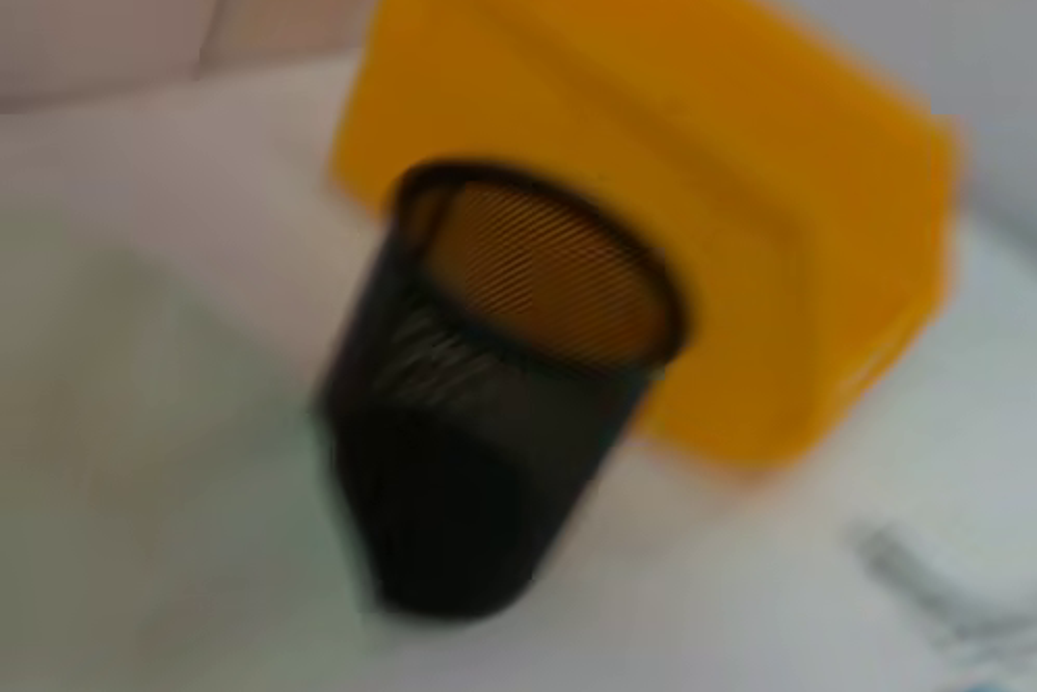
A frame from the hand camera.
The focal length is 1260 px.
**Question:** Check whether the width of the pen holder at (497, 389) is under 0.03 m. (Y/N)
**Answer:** N

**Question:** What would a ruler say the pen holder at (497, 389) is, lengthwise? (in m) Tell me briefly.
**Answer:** About 0.114 m, I think.

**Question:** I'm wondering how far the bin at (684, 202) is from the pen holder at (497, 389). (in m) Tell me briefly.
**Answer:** Estimated: 0.124 m.

